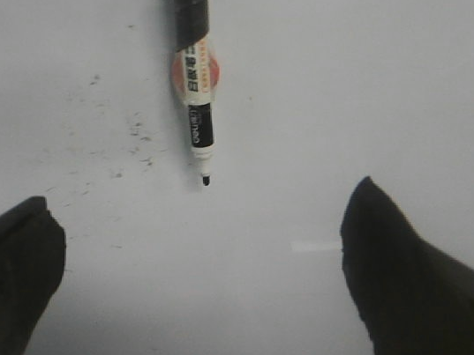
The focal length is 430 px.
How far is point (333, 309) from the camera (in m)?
0.346
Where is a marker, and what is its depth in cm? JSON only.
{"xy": [196, 67], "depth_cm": 25.1}
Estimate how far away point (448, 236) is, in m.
0.329
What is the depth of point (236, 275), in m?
0.331
